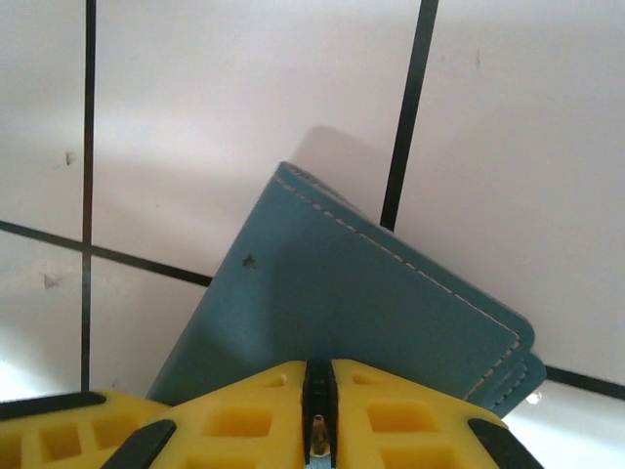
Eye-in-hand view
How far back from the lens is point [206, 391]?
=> Approximately 10.8 centimetres.
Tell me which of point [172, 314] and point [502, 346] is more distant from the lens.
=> Point [172, 314].
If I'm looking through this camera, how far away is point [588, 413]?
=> Approximately 9.4 centimetres.
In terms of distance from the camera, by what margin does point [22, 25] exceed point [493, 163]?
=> Approximately 3.5 centimetres.
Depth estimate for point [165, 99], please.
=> Approximately 11.4 centimetres.
